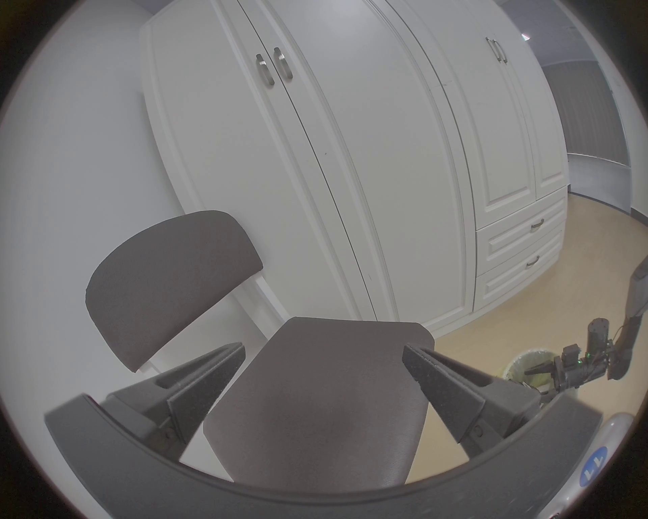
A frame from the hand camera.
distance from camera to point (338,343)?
32.9 centimeters
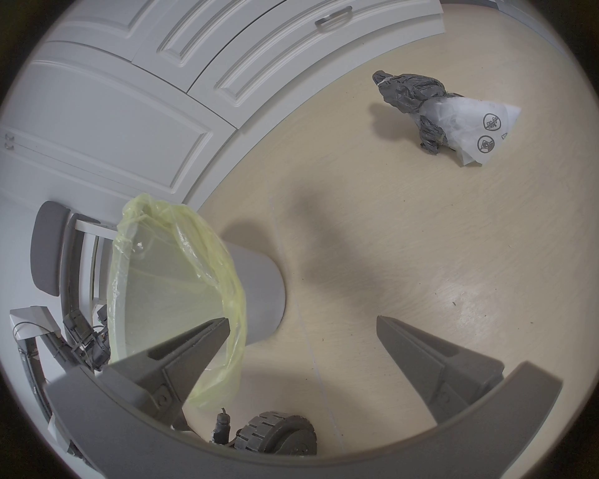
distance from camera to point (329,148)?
29.7 centimeters
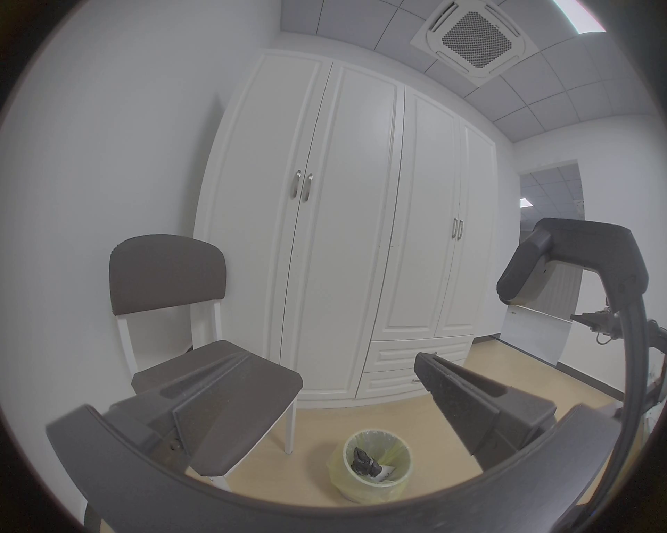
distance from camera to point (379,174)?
69.4 centimeters
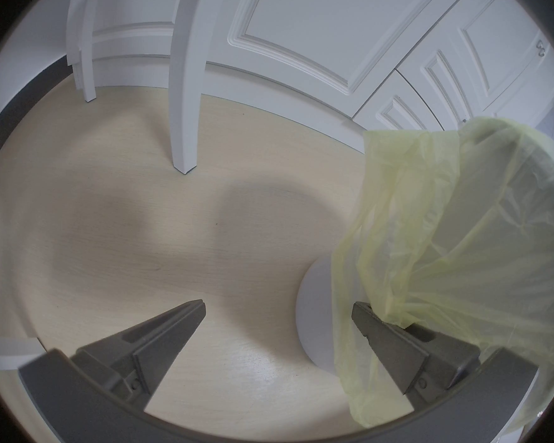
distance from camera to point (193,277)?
16.1 centimeters
